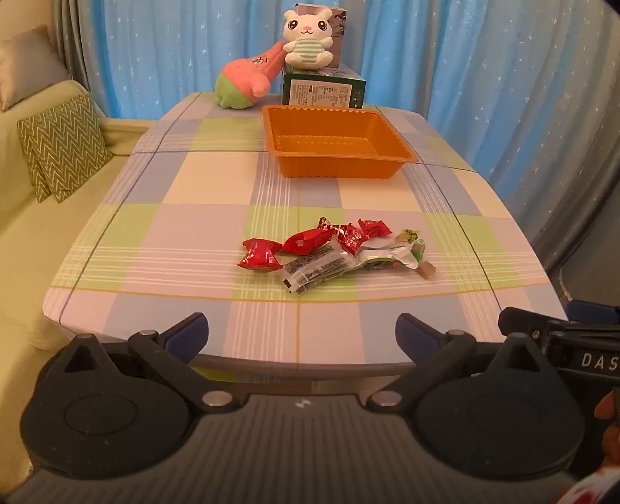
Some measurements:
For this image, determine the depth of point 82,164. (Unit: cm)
94.6
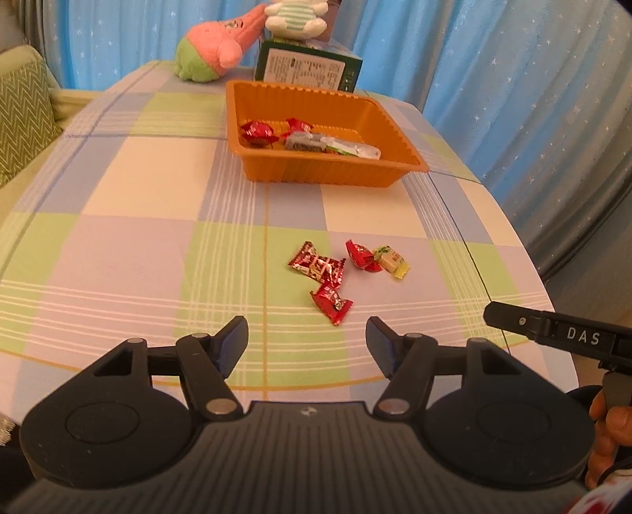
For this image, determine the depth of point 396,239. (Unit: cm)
36.1
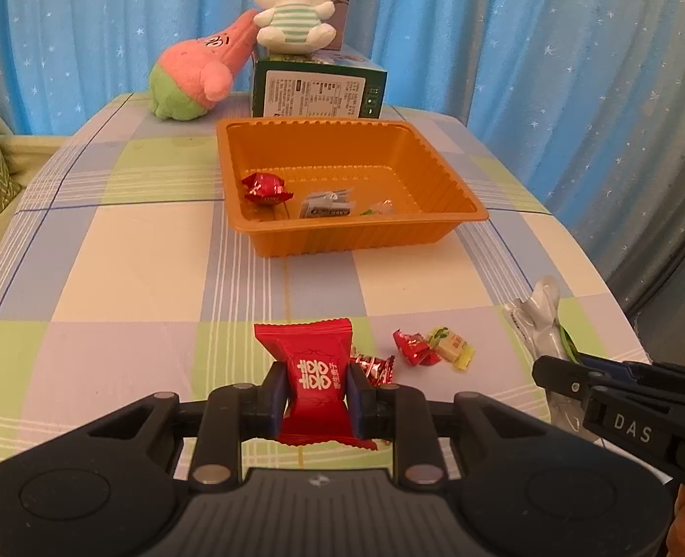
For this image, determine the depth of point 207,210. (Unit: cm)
38.5
